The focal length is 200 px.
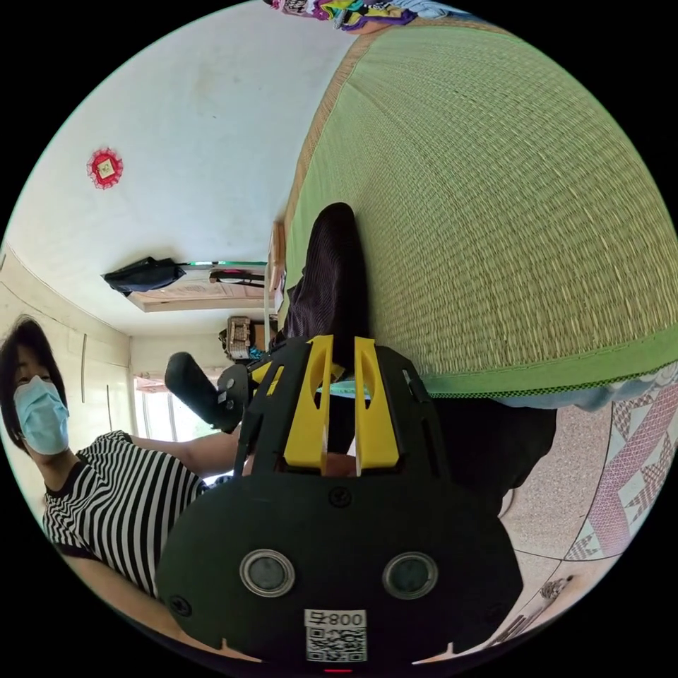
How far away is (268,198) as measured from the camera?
1048 mm

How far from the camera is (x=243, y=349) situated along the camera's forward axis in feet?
9.78

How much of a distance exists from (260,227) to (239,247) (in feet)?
1.07

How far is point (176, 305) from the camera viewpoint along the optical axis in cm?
229.1

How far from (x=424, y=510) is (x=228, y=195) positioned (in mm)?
1537

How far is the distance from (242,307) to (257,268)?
45.41 inches

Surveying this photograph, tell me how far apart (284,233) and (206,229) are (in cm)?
63.7

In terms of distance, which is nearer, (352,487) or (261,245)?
(352,487)

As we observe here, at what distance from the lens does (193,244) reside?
4.124ft

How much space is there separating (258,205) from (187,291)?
1728 mm

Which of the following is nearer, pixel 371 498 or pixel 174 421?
pixel 371 498

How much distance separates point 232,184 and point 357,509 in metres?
1.47

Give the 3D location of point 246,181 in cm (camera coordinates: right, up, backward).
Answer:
(-56.5, 99.7, -86.8)

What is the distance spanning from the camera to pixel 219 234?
4.116 feet

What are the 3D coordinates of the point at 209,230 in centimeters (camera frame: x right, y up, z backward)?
(-100.6, 88.8, -117.1)

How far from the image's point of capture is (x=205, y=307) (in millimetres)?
2479

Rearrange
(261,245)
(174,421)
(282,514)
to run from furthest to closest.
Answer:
(174,421)
(261,245)
(282,514)

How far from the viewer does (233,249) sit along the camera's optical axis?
4.839ft

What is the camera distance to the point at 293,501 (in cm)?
4.3

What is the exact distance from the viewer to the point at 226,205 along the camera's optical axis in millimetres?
1004

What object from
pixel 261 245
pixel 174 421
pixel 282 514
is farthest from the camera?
pixel 174 421

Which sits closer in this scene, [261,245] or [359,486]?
[359,486]

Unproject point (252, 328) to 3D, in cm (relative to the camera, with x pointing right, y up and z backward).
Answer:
(-148.3, 29.6, -315.0)
